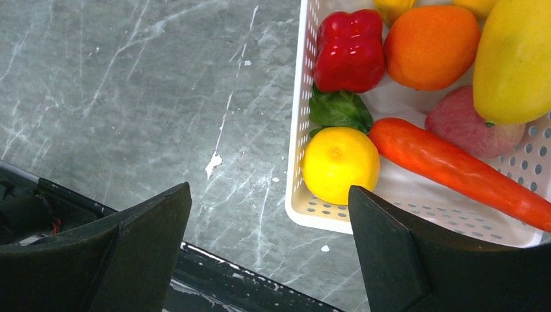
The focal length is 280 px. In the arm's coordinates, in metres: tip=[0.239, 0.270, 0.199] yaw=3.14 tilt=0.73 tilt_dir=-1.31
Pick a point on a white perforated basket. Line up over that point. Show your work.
White perforated basket: at (295, 137)
Going straight down, the gripper lands at: (305, 152)
Error right in the image: about -0.006 m
Error up in the image: about 0.016 m
Image right, in the arm's axes = (cos(yaw), sin(yaw)) = (cos(3.14), sin(3.14)) = (-1.000, 0.002)
Image up, in the arm's axes = (-sin(yaw), cos(yaw)) = (-0.002, -1.000)
Move = error right * image right + error up * image up = -0.006 * (-1.000, 0.002) + 0.016 * (-0.002, -1.000) = (0.006, -0.016) m
Goal = tip + move = (0.239, 0.270) + (0.006, -0.016) = (0.245, 0.254) m
Length of the move = sqrt(0.006^2 + (-0.016)^2) = 0.017 m
Lined up already (within 0.02 m)? 0.017 < 0.02, so yes
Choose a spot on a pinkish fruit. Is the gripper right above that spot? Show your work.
Pinkish fruit: at (471, 124)
Going straight down, the gripper lands at: (305, 152)
Error right in the image: about 0.140 m
Error up in the image: about 0.028 m
Image right, in the arm's axes = (cos(yaw), sin(yaw)) = (cos(3.14), sin(3.14)) = (-1.000, 0.002)
Image up, in the arm's axes = (-sin(yaw), cos(yaw)) = (-0.002, -1.000)
Move = error right * image right + error up * image up = 0.140 * (-1.000, 0.002) + 0.028 * (-0.002, -1.000) = (-0.140, -0.028) m
Goal = tip + move = (0.239, 0.270) + (-0.140, -0.028) = (0.099, 0.242) m
Length of the move = sqrt((-0.140)^2 + (-0.028)^2) = 0.143 m
Lined up (within 0.02 m)? 0.143 >= 0.02, so no
